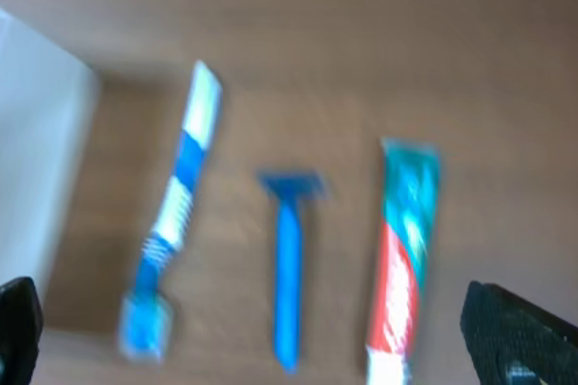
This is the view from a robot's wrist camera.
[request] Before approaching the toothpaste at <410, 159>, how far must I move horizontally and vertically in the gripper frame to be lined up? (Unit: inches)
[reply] Move the gripper 3.5 inches to the right and 2.0 inches down.
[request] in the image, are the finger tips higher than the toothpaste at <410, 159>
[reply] No.
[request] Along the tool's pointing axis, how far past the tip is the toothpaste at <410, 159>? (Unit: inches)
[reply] The toothpaste at <410, 159>: 6.5 inches.
